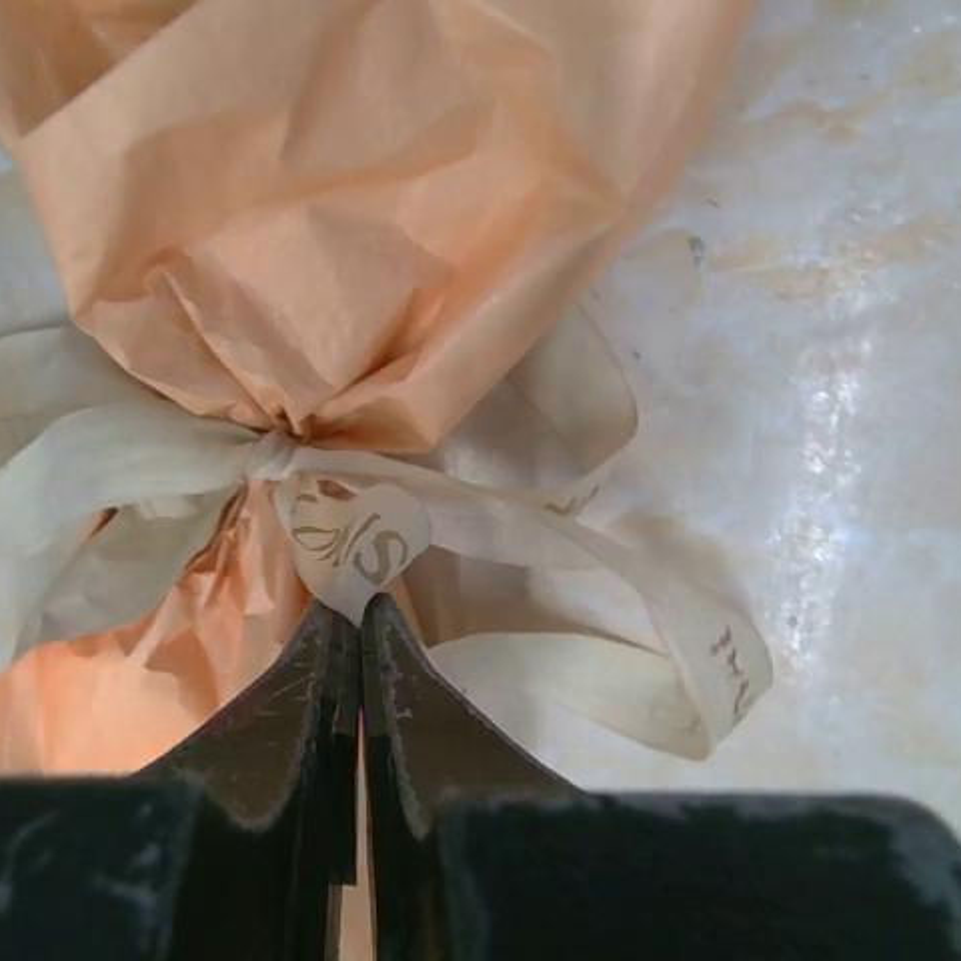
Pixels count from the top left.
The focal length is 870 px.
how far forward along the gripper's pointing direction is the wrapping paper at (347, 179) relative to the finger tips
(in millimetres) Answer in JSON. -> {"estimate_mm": 66}
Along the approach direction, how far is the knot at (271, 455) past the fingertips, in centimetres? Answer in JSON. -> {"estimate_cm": 4.7}
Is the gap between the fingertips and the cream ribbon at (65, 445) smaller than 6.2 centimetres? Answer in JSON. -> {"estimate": false}
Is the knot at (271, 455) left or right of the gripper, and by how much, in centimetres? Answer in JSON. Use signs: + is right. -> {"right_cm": -2.0}
